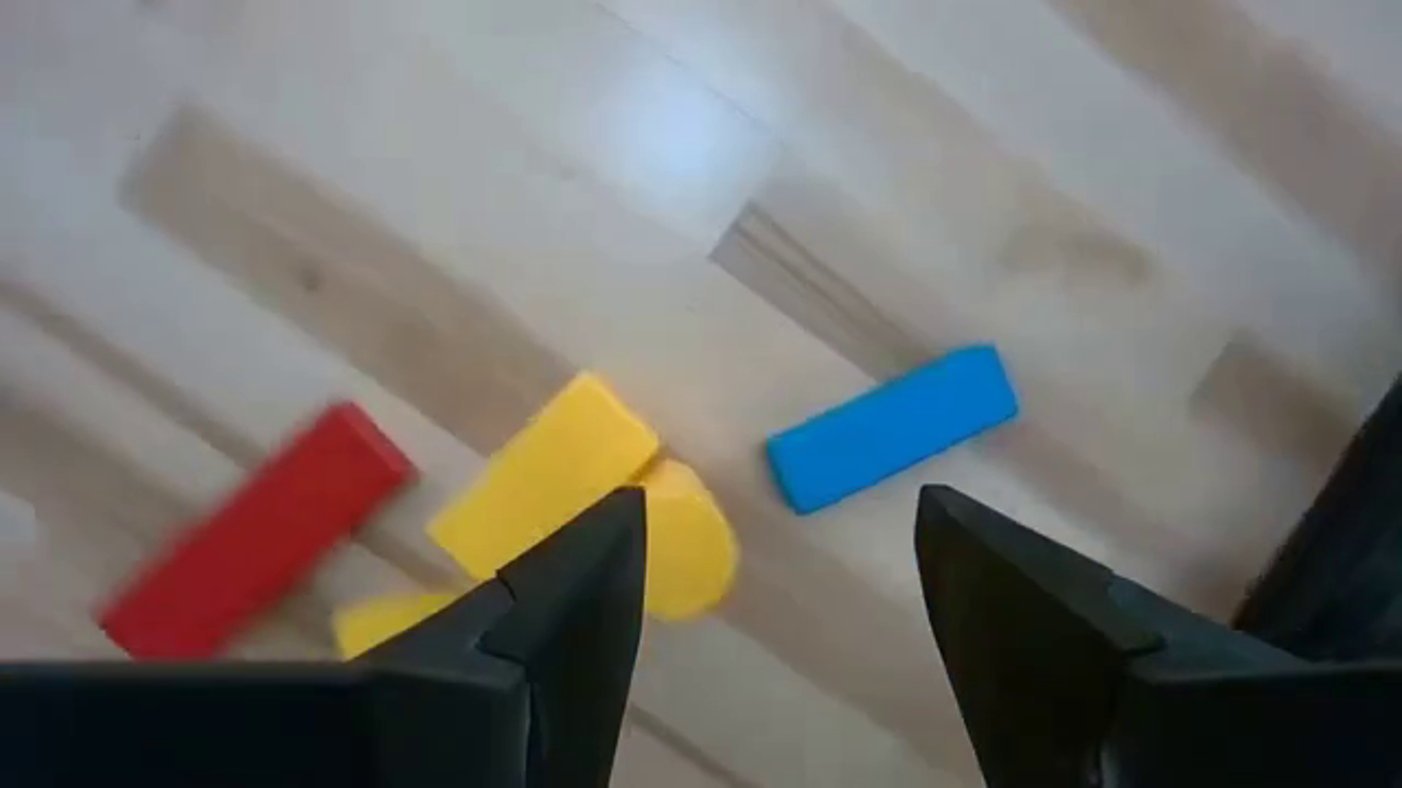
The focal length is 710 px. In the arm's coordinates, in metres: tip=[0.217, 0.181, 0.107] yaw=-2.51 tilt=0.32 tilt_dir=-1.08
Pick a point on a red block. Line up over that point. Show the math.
Red block: pixel (259, 532)
Spot straight below the gripper: (730, 443)
Error right in the picture: about -0.134 m
Error up in the picture: about -0.024 m
Picture right, in the arm's axes = (cos(yaw), sin(yaw)) = (cos(-2.51), sin(-2.51)) = (-0.807, -0.590)
Picture up, in the arm's axes = (-sin(yaw), cos(yaw)) = (0.590, -0.807)
Move = error right * picture right + error up * picture up = -0.134 * (-0.807, -0.590) + (-0.024) * (0.590, -0.807) = (0.094, 0.098) m
Target = tip + move = (0.217, 0.181) + (0.094, 0.098) = (0.311, 0.279) m
Length of the move = sqrt(0.094^2 + 0.098^2) = 0.136 m
Lined up before the move (within 0.02 m)? 0.136 >= 0.02, so no
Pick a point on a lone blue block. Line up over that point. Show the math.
Lone blue block: pixel (892, 427)
Spot straight below the gripper: (730, 443)
Error right in the picture: about 0.047 m
Error up in the picture: about 0.005 m
Picture right, in the arm's axes = (cos(yaw), sin(yaw)) = (cos(-2.51), sin(-2.51)) = (-0.807, -0.590)
Picture up, in the arm's axes = (-sin(yaw), cos(yaw)) = (0.590, -0.807)
Move = error right * picture right + error up * picture up = 0.047 * (-0.807, -0.590) + 0.005 * (0.590, -0.807) = (-0.035, -0.032) m
Target = tip + move = (0.217, 0.181) + (-0.035, -0.032) = (0.182, 0.149) m
Length of the move = sqrt((-0.035)^2 + (-0.032)^2) = 0.047 m
Lined up before the move (within 0.02 m)? 0.047 >= 0.02, so no
